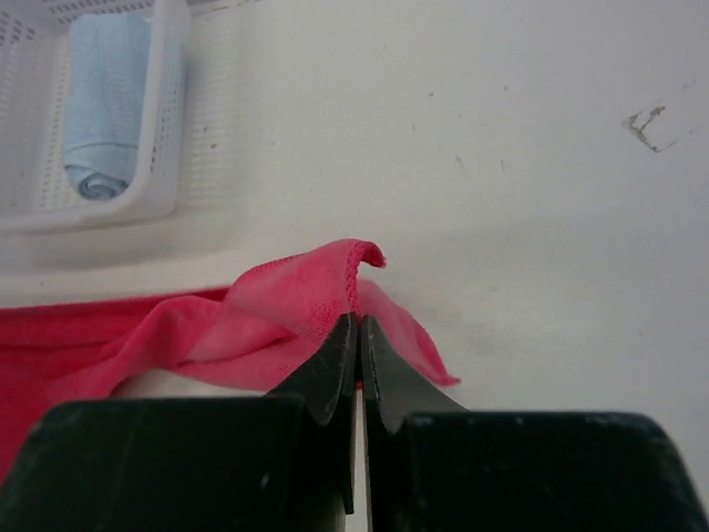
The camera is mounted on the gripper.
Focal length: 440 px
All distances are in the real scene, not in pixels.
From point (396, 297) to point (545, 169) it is 189 millimetres.
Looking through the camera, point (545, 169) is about 416 millimetres away.
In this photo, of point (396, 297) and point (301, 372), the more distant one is point (396, 297).
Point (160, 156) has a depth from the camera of 417 millimetres.
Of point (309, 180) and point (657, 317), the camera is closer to point (657, 317).
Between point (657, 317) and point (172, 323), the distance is 435 millimetres.
